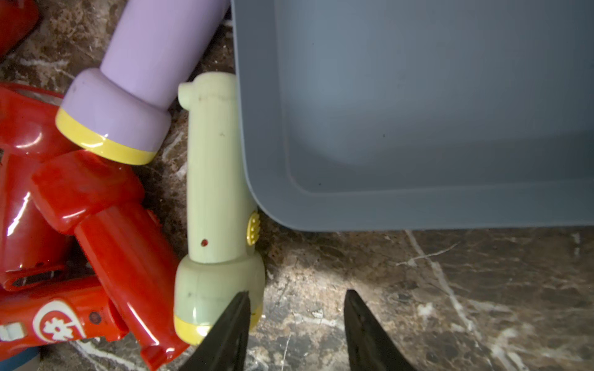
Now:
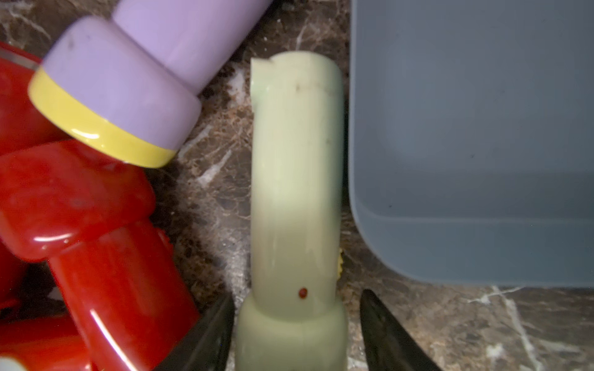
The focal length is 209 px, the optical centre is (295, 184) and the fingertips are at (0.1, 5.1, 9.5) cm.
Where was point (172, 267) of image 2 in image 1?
[161, 239]
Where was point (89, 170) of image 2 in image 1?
[89, 168]
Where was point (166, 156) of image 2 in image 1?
[147, 156]
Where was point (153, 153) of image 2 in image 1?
[136, 154]
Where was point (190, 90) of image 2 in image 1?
[157, 109]
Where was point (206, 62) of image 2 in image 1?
[164, 88]
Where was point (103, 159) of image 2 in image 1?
[103, 161]
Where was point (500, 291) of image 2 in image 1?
[425, 254]
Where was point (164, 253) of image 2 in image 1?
[154, 227]
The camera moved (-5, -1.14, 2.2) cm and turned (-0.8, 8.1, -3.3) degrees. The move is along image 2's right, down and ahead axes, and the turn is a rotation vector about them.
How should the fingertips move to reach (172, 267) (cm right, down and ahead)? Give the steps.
Same point in image 1: (161, 239)
Lens distortion: small
With the camera's turn undone = (161, 239) rotated by (0.8, -8.1, 3.3) degrees = (112, 232)
Shift in x = 112 - 172 = -60 px
Pixels from centre = 112 - 295 = -183 px
Depth = (focal length × move right - pixels from centre × move ahead) / shift = (209 × (-5) - (-183) × 2.2) / (-60) = (-1045 - (-402.6)) / (-60) = -642.4 / (-60) = 10.7 cm
Right of the camera ≈ -6.3 cm
Down from the camera ≈ 4.0 cm
From the fingertips = (right, down, depth) - fingertips = (-6.3, 4.0, 10.7) - (0.1, 5.1, 9.5) = (-6.4, -1.1, 1.2) cm
Is that point where the fingertips would close? no
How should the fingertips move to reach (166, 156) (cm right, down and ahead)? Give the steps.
Same point in image 1: (147, 156)
Lens distortion: small
With the camera's turn undone = (147, 156) rotated by (0.8, -8.1, 3.3) degrees = (99, 139)
Shift in x = 99 - 166 = -67 px
Pixels from centre = 99 - 295 = -196 px
Depth = (focal length × move right - pixels from centre × move ahead) / shift = (209 × (-5) - (-196) × 2.2) / (-67) = (-1045 - (-431.2)) / (-67) = -613.8 / (-67) = 9.2 cm
Right of the camera = (x - centre x) × depth / focal length = (166 - 295) × 9.2 / 209 = -5.7 cm
Down from the camera = (y - centre y) × depth / focal length = (156 - 184) × 9.2 / 209 = -1.2 cm
From the fingertips = (right, down, depth) - fingertips = (-5.7, -1.2, 9.2) - (0.1, 5.1, 9.5) = (-5.8, -6.3, -0.3) cm
Is that point where the fingertips would close? no
